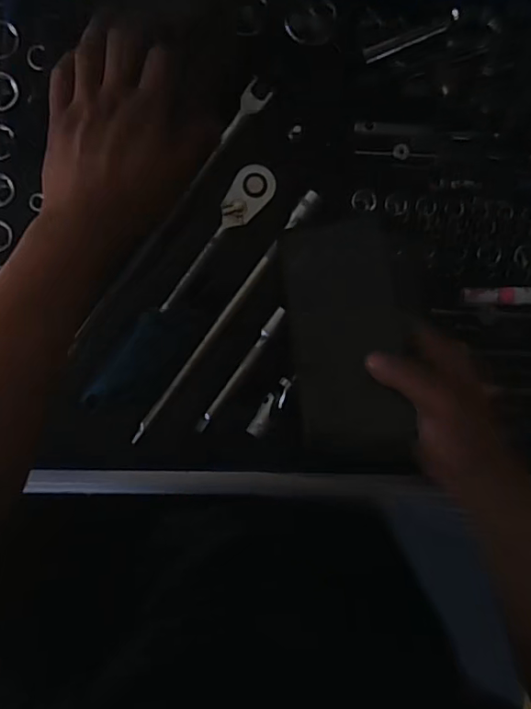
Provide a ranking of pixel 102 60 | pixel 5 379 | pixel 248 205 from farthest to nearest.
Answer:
pixel 248 205, pixel 102 60, pixel 5 379

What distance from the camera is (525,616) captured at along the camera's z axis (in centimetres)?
39.2

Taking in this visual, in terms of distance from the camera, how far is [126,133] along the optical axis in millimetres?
372

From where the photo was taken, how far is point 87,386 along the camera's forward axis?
1.352 feet

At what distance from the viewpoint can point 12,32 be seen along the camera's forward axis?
39.5cm

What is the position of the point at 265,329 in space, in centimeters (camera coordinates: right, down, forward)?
(0.0, -2.0, 43.7)

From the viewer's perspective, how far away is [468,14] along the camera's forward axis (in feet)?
1.416

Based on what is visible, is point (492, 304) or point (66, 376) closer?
point (66, 376)

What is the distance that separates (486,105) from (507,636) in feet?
1.368

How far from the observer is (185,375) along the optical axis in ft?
1.424

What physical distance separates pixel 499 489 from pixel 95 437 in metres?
0.303

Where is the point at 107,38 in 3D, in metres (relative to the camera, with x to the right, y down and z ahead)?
(-0.111, -0.221, 0.375)

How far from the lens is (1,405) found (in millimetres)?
326

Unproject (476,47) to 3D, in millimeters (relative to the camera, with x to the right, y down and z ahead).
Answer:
(167, -244, 441)

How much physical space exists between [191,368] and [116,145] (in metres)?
0.174

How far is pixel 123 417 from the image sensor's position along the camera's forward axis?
423mm

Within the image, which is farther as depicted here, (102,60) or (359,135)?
(359,135)

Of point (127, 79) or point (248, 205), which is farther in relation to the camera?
point (248, 205)

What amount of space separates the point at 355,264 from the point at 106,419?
230mm

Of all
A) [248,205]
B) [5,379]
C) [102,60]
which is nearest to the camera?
[5,379]

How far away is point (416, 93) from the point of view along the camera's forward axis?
446mm

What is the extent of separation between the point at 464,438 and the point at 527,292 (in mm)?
156

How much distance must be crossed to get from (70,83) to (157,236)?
120 millimetres
